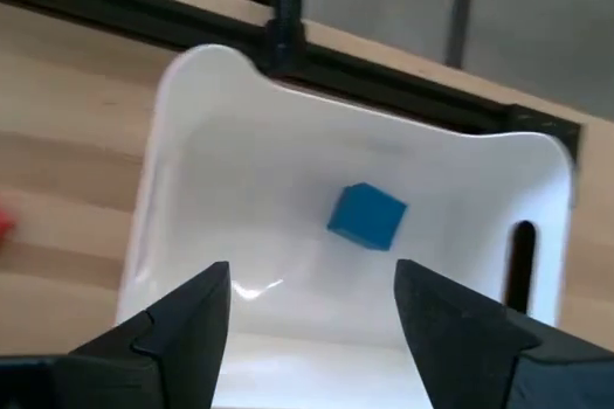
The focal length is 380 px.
Q1. Does the part of the white bin @ (192,140) lie within pixel columns 0 to width / 2?
A1. Yes.

Q2. If the white bin @ (192,140) were slid straight up to the top edge of the photo, would it still be in the left half?
A2. Yes.

